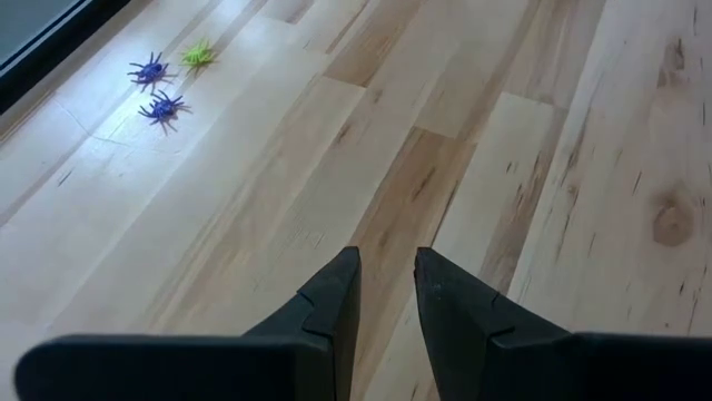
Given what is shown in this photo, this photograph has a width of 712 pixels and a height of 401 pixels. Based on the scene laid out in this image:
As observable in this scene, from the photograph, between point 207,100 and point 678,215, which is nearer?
point 678,215

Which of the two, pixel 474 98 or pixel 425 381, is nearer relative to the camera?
pixel 425 381

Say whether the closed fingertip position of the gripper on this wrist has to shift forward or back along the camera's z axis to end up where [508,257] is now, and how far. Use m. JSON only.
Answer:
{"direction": "forward", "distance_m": 0.083}

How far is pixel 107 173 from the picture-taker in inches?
9.99

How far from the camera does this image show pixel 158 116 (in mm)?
273

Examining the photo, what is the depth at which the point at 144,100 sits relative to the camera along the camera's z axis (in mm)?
284

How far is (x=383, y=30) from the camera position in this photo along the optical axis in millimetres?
287

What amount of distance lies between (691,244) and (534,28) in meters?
0.179

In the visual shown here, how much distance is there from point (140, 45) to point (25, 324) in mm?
238

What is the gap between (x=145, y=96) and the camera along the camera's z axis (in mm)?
286

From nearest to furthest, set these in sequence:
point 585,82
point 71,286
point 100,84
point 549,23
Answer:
point 71,286 < point 585,82 < point 549,23 < point 100,84

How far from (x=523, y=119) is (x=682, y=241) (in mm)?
107

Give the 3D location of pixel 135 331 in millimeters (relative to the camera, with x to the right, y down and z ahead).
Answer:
(-124, 71, 199)

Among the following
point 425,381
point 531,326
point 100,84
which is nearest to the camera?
point 531,326

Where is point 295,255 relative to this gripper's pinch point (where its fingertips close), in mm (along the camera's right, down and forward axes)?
(-46, 11, 98)

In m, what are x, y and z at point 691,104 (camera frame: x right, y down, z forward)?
(0.207, -0.062, 0.222)

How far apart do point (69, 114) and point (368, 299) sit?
0.284 meters

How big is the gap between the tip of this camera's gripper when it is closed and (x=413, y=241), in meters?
0.096

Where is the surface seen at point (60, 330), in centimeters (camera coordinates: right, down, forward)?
(-17.0, 7.2, 20.4)

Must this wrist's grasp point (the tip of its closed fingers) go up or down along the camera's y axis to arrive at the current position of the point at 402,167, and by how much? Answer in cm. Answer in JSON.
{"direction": "up", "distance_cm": 4.1}

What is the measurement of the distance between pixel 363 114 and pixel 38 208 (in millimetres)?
234

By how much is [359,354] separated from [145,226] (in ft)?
0.519

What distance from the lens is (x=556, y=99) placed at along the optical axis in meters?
0.236

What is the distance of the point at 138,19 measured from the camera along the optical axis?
33.6 centimetres

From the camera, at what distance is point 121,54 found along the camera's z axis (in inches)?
12.39

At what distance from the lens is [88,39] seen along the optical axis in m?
0.332

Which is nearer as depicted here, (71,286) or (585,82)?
(71,286)
